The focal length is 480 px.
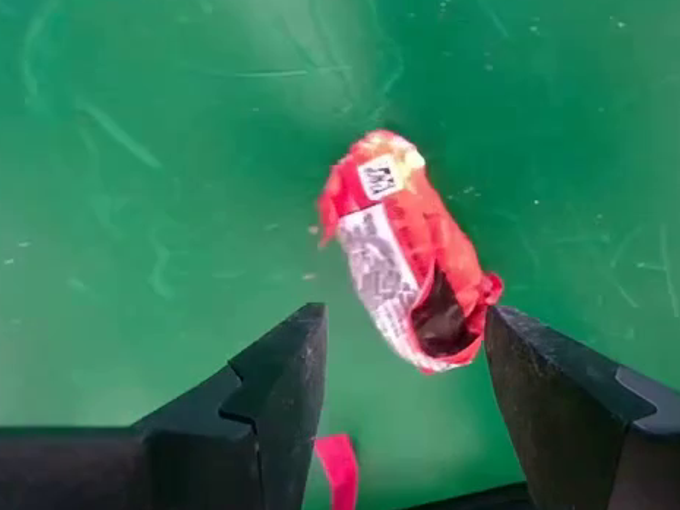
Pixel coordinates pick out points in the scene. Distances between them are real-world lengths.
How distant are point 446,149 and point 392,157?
0.023 meters

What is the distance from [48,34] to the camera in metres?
0.121

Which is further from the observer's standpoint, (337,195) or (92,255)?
(92,255)

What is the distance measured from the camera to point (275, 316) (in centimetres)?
15.0

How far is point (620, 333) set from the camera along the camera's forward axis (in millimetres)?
136

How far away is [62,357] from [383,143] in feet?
0.444

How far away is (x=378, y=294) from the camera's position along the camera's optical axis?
0.119 metres

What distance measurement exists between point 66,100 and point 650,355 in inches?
7.12

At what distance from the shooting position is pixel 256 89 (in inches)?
4.71

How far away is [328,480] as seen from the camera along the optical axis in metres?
0.178

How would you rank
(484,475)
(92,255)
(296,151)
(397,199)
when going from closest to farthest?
(397,199) < (296,151) < (92,255) < (484,475)

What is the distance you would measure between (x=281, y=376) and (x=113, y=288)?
10.2cm

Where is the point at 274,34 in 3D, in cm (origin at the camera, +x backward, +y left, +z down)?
(-11.3, 1.5, -5.2)

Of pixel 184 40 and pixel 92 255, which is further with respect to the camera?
pixel 92 255

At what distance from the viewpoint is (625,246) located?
0.407 feet

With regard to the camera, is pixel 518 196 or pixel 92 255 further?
pixel 92 255

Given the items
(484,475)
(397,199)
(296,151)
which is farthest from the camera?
(484,475)

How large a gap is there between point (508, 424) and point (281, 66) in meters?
0.096

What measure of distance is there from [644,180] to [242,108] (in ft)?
0.343

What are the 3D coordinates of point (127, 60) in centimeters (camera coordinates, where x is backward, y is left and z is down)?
(-12.1, 5.2, -4.8)

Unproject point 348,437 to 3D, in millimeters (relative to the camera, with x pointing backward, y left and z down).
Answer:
(-169, -3, 65)

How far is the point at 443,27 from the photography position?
4.23 inches

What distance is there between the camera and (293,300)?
0.146m
